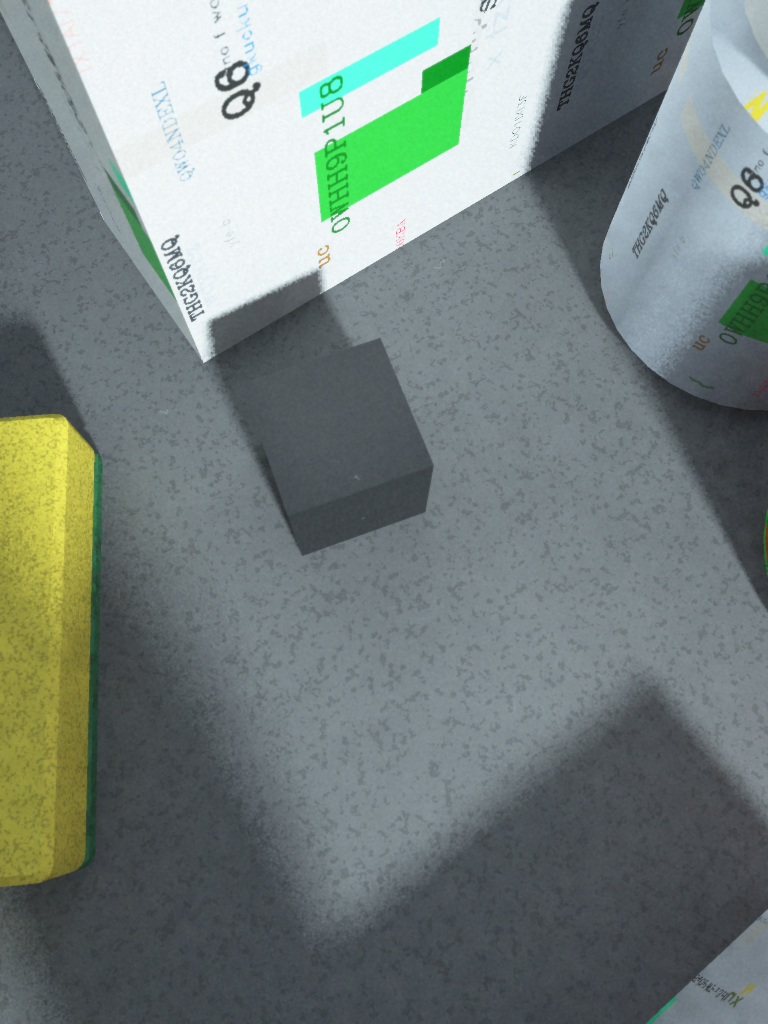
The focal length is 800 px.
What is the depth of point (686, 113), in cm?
17.3
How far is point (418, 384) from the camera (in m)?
0.235
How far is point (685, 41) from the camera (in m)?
0.249
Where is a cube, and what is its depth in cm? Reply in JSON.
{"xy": [341, 445], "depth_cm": 19.0}
